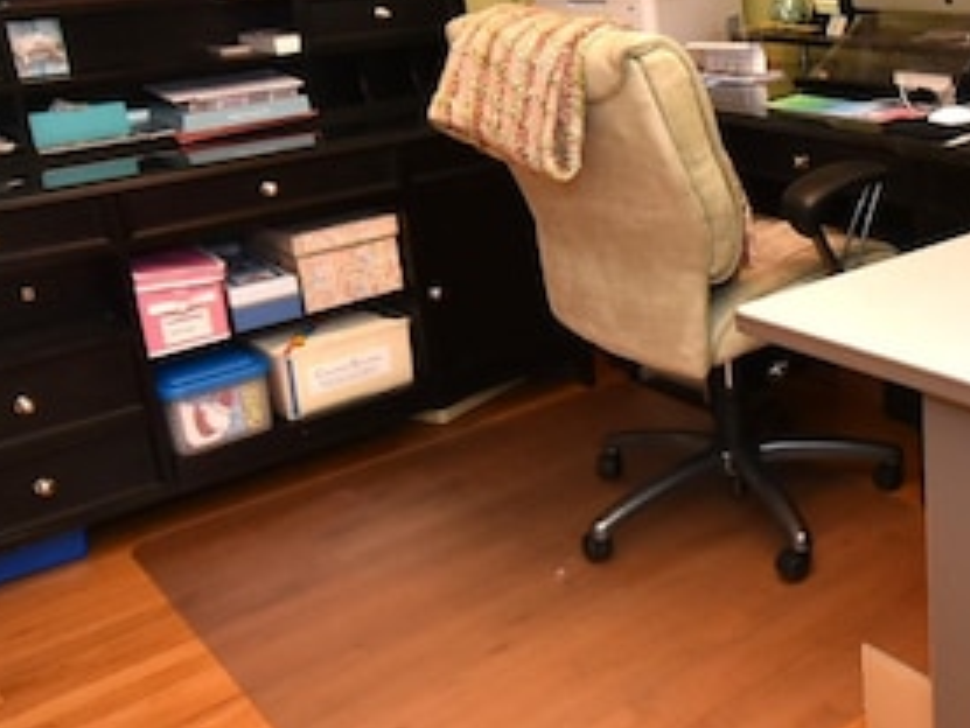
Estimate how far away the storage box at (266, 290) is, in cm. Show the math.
Endpoints: (237, 244), (253, 334)
Actual span ≈ 21.6 cm
Span in pixels = √((253 - 237)² + (334 - 244)²) = 91 px
Focal length ≈ 1150 px
Depth = focal length · actual span / span in pixels = 1150 · 21.6 / 91 = 273.0 cm
